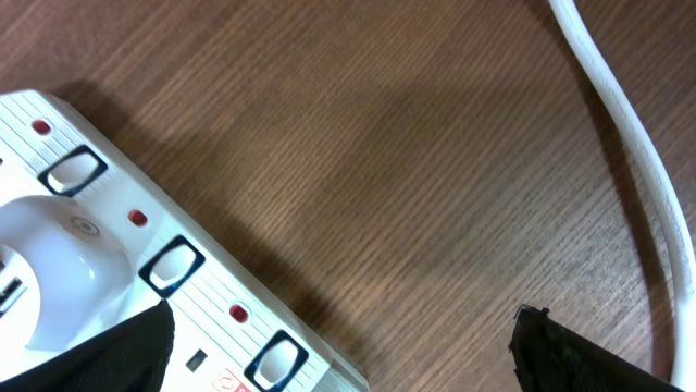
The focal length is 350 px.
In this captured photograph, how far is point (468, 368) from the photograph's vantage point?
151mm

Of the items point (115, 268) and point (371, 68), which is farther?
point (371, 68)

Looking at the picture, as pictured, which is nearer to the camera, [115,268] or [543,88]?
[115,268]

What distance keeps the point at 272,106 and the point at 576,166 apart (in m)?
0.139

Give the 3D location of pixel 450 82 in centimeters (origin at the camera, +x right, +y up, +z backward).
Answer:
(4.8, 5.1, -15.9)

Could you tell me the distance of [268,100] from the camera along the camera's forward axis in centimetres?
16.1

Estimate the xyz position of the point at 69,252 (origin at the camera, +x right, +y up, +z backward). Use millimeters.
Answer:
(-82, -17, -104)

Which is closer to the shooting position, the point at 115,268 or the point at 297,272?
the point at 115,268

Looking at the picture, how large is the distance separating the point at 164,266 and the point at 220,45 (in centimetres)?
10.2

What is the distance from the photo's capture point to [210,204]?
158mm

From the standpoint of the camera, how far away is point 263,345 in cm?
13.3

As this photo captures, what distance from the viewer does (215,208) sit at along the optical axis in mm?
158

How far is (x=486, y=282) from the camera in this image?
15.3 centimetres

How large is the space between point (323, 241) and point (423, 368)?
0.070 metres

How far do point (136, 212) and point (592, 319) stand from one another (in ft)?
0.640

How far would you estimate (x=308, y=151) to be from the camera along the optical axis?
0.158 m

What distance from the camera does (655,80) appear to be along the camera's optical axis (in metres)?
0.157

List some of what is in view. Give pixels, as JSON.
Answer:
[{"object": "thick white cord", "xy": [646, 156]}]
